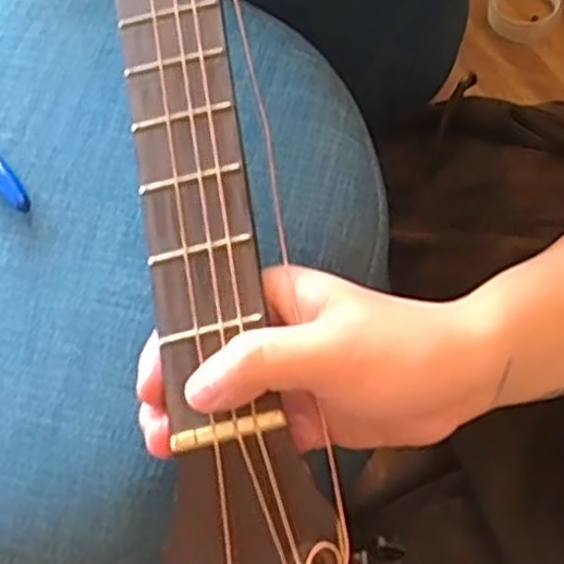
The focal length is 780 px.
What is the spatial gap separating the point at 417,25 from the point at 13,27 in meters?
0.291

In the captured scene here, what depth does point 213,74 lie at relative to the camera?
35.5 centimetres

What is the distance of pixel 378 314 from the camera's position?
1.047ft

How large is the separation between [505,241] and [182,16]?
297 millimetres

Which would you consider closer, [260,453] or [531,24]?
[260,453]

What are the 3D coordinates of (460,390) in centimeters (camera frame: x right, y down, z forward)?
(7.6, 4.6, 33.3)

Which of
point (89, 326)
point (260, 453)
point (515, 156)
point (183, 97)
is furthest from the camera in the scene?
point (515, 156)

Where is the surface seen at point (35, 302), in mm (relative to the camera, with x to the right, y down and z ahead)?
(-116, 7, 401)

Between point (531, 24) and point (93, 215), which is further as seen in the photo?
point (531, 24)

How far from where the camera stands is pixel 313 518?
0.316 meters

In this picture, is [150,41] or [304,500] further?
[150,41]

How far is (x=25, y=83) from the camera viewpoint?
45.6 cm

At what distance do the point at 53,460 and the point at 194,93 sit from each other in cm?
17.3

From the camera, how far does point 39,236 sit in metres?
0.414

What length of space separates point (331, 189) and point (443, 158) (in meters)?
0.222

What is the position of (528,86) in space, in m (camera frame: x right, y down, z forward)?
(0.274, -0.216, 0.820)

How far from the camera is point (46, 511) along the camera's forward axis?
373 mm

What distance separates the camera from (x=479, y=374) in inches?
13.20

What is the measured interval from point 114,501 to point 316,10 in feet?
1.089

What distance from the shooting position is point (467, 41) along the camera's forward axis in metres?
0.849

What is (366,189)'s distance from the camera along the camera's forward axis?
0.415 m

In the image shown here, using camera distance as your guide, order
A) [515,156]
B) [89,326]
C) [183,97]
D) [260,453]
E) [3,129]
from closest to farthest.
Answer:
[260,453], [183,97], [89,326], [3,129], [515,156]

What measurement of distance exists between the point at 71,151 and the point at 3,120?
47 mm
